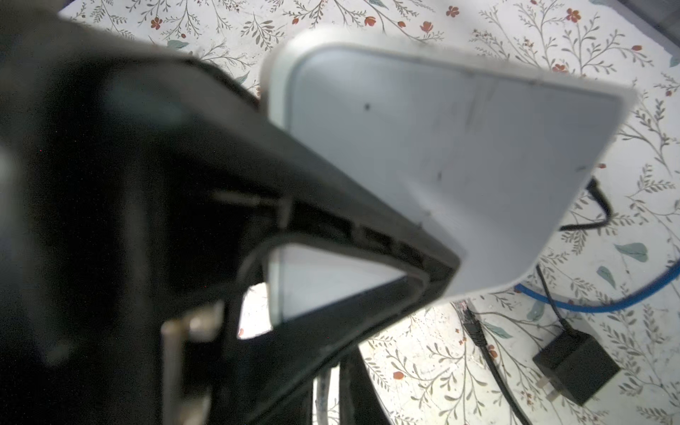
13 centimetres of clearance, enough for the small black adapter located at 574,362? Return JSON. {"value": true}
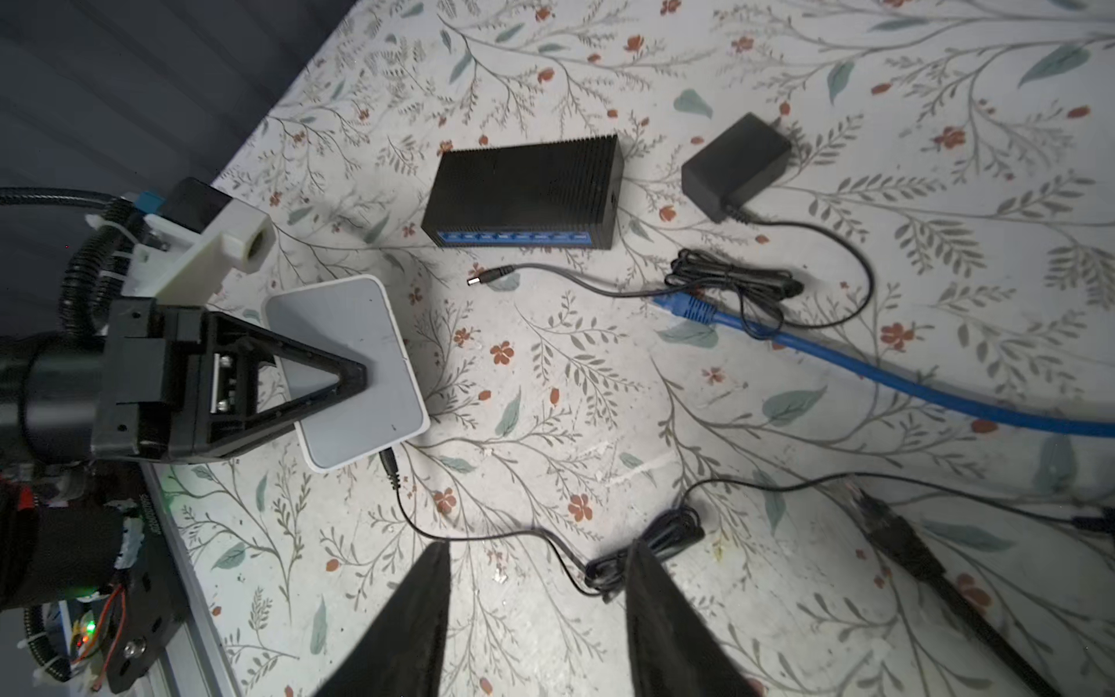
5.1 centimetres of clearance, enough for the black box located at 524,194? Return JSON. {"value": false}
